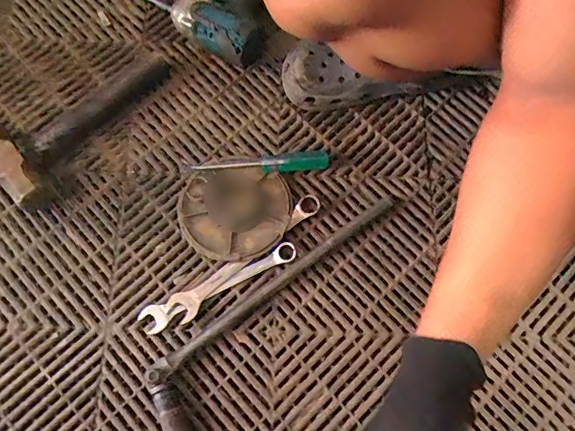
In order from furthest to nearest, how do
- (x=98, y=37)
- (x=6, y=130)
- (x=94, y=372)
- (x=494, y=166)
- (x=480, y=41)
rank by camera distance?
(x=98, y=37)
(x=6, y=130)
(x=94, y=372)
(x=494, y=166)
(x=480, y=41)

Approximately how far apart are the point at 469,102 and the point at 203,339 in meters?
0.463

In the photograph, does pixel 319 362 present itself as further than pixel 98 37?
No

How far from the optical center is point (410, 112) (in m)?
0.629

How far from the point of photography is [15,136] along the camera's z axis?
2.006ft

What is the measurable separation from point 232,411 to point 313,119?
1.264ft

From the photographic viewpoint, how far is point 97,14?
66.3 centimetres

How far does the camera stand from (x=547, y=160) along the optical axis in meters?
0.311

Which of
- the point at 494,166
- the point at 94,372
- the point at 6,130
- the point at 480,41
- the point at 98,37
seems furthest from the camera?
the point at 98,37

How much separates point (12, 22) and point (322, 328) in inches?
23.50

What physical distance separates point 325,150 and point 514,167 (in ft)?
1.055

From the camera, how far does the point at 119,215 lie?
0.588 metres

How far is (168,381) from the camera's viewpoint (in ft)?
1.703

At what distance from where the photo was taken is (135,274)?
22.39 inches

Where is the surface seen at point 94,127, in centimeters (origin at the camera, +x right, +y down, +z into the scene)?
(-25.8, -11.8, 61.2)

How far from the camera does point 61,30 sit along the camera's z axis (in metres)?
0.659

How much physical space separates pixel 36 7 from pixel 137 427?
24.26 inches

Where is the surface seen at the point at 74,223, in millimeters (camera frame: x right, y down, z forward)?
(-271, 11, 582)

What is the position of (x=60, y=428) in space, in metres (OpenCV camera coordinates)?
(-0.256, 0.241, 0.514)

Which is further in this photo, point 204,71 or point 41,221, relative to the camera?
point 204,71

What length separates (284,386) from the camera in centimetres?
53.4

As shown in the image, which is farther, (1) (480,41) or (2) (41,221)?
(2) (41,221)

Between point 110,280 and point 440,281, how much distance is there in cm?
40.8
